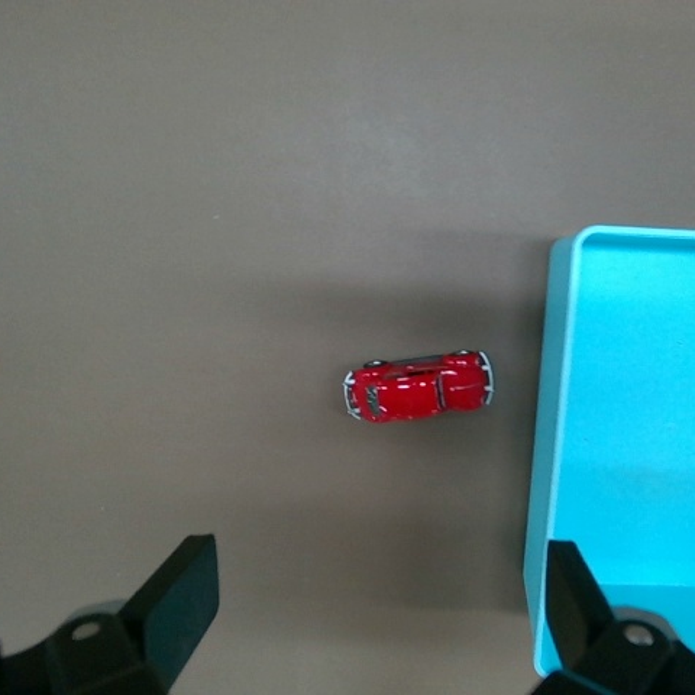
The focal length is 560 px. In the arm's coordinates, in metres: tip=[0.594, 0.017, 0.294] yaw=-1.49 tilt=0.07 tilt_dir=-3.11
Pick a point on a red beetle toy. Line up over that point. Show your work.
Red beetle toy: at (422, 387)
Where the gripper would land: (407, 360)
Gap right in the picture ≈ 0.011 m
Gap up in the picture ≈ -0.016 m
Picture right, in the arm's axes = (cos(yaw), sin(yaw)) = (cos(-1.49), sin(-1.49)) = (0.081, -0.997)
Picture up, in the arm's axes = (-sin(yaw), cos(yaw)) = (0.997, 0.081)
Move = gap right × picture right + gap up × picture up = 0.011 × (0.081, -0.997) + (-0.016) × (0.997, 0.081) = (-0.015, -0.012) m
New position = tip + move = (0.594, 0.017) + (-0.015, -0.012) = (0.579, 0.005) m
Distance to move = √((-0.015)² + (-0.012)²) = 0.019 m
Lined up already (within 0.02 m)? 0.019 < 0.02, so yes
